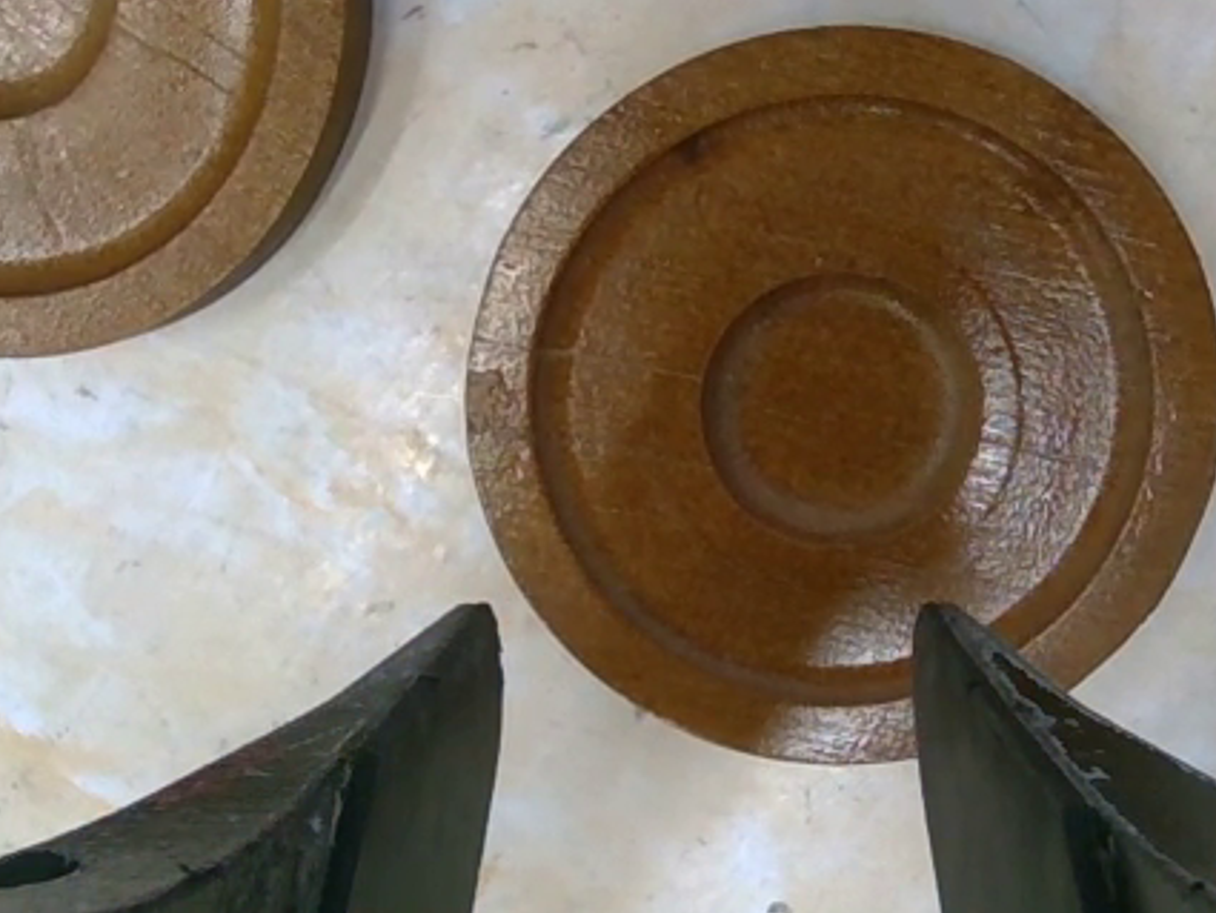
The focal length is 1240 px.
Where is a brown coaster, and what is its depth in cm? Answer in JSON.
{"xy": [851, 390], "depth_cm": 18.5}
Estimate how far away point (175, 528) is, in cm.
19.9
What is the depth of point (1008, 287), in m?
0.178
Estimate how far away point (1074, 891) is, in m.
0.082
